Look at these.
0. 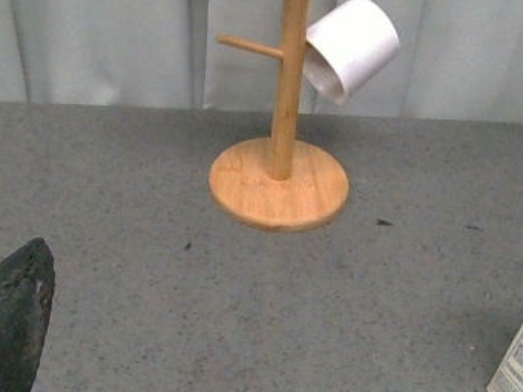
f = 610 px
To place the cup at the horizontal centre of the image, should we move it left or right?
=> left
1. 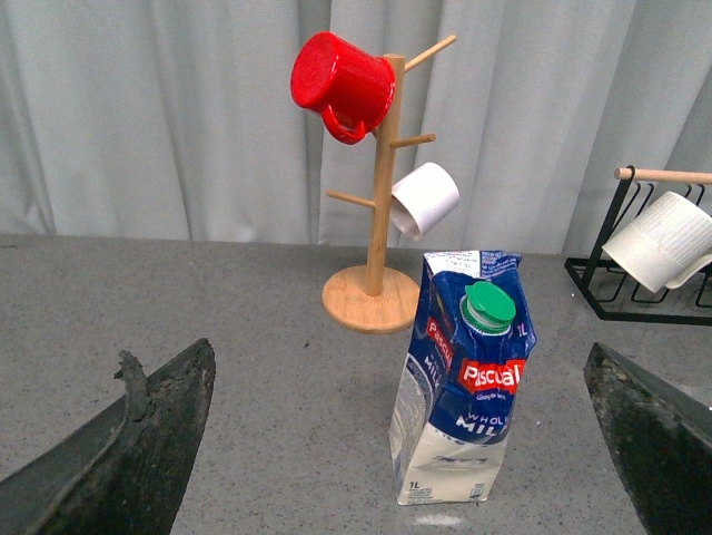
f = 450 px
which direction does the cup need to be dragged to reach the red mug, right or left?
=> left
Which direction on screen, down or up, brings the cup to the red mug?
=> up
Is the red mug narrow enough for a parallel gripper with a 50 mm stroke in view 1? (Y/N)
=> N
